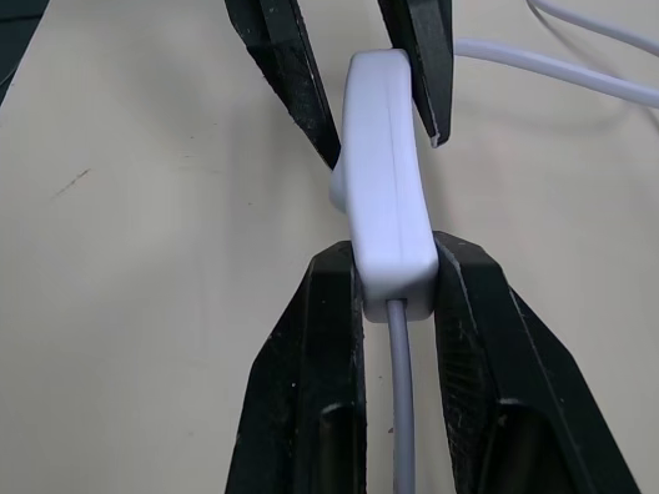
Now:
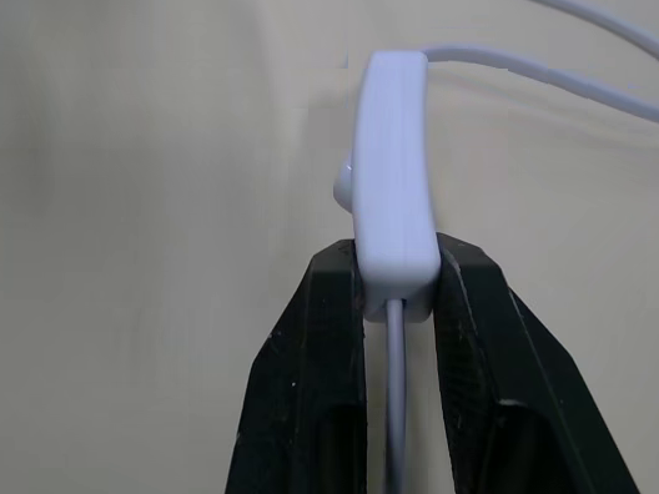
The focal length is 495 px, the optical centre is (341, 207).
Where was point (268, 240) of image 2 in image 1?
[465, 232]
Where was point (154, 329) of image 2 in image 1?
hidden
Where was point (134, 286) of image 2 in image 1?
hidden
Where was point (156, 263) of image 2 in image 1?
hidden
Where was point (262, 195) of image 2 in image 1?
[456, 198]
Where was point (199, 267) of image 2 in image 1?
hidden
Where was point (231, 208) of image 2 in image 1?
[435, 207]
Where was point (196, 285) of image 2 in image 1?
hidden
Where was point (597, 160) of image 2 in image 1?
out of view
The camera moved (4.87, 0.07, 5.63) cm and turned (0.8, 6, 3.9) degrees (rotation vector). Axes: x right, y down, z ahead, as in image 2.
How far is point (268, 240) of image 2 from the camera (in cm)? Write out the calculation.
In image 1: (465, 232)
Lens distortion: small
Without the rotation = (465, 232) rotated by (-0.8, -6, -3.9) degrees = (413, 232)
Shift in x = 413 - 268 = 145 px
Pixels from centre = 413 - 341 = 72 px
Depth = (focal length · move right - pixels from centre · move ahead) / shift = (495 · 4.87 - 72 · 5.63) / 145 = (2410.65 - 405.36) / 145 = 2005.29 / 145 = 13.8 cm
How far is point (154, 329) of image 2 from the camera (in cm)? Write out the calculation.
In image 1: hidden, so can't triangulate
Estimated depth ≈ 12.1 cm
